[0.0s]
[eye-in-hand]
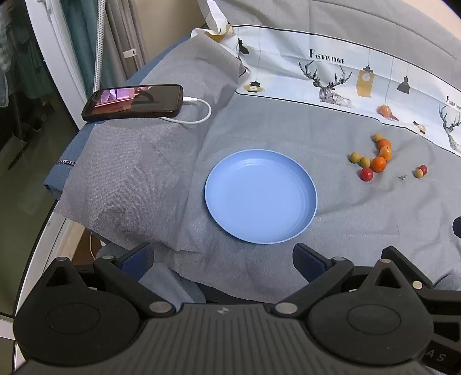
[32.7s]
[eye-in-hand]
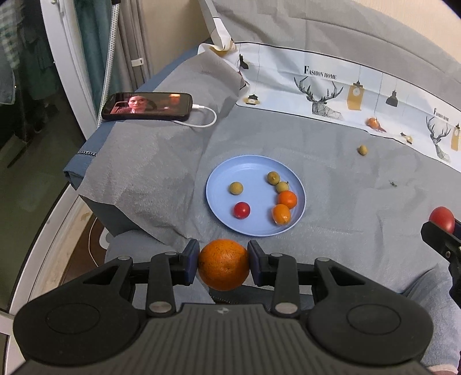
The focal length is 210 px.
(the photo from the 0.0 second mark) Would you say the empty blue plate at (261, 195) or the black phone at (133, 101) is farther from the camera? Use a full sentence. Of the empty blue plate at (261, 195) and the black phone at (133, 101), the more distant from the viewpoint is the empty blue plate.
